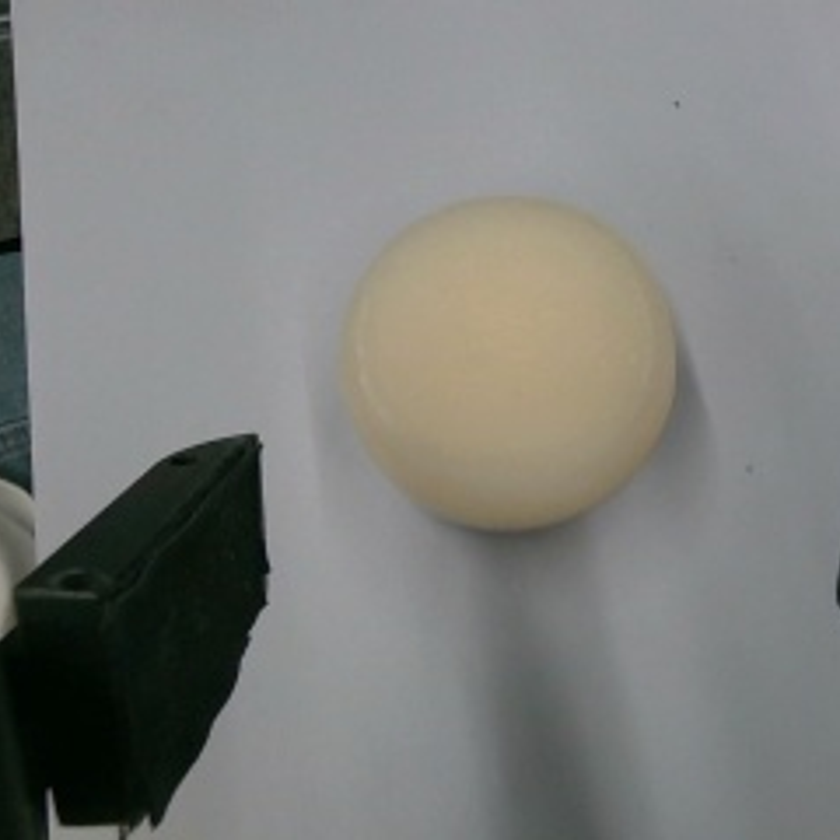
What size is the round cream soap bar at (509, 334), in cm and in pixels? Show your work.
Actual size ≈ 6.6 cm
Opposite edges: (509, 197), (509, 530)
Apparent size = 530 - 197 = 333 px
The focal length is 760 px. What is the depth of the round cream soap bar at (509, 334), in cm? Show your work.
Depth = focal length · actual size / apparent size = 760 · 6.6 / 333 = 15.1 cm
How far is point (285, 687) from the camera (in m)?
0.161
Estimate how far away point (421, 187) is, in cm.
19.3
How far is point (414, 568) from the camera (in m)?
0.167
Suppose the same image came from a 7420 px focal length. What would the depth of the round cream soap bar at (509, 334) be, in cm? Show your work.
Depth = focal length · actual size / apparent size = 7420 · 6.6 / 333 = 147.1 cm
